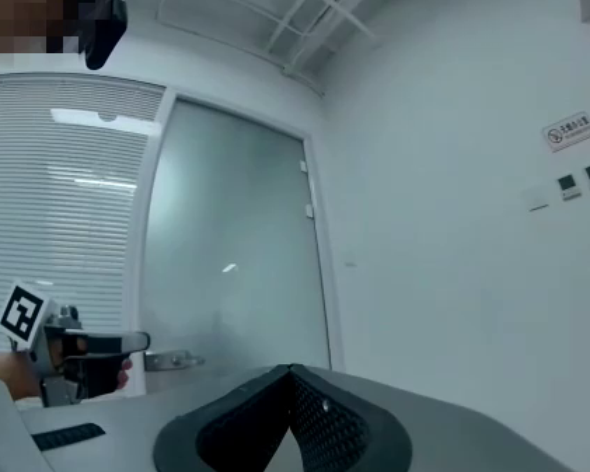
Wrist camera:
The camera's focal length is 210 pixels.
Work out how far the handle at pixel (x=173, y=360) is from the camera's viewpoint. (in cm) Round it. 63cm
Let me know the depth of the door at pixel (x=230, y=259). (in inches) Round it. 37in
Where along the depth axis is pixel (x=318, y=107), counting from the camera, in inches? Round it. 73in
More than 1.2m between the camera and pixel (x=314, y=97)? Yep
